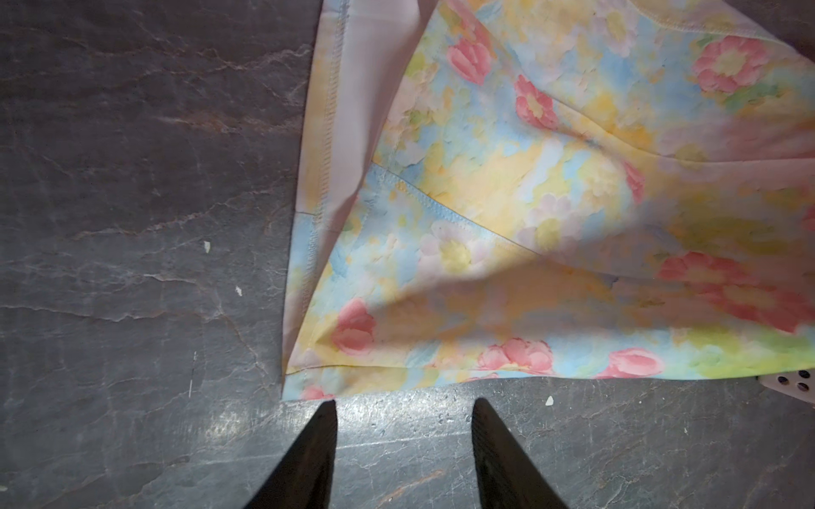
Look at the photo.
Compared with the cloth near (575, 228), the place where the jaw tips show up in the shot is lower.
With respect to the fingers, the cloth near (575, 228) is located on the right.
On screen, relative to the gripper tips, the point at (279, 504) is lower.
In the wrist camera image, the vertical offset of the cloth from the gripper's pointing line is 9mm up.
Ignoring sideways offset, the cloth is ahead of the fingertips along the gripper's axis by 128mm.
